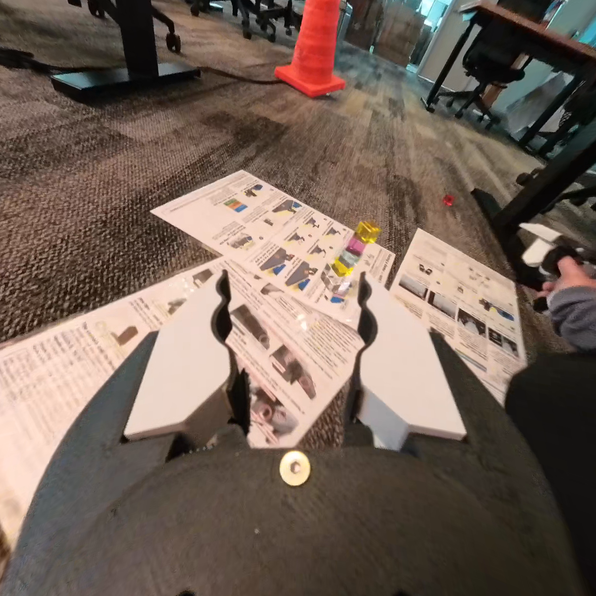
Query: depth from camera for the orange cone at x=314, y=51
Use cm.
Result: 124.0 cm.
Query: depth from camera for the laminated sheet at x=258, y=232
Use cm.
Result: 49.5 cm.
Query: depth from camera for the spot at pixel x=385, y=381
Use cm.
Result: 7.2 cm.
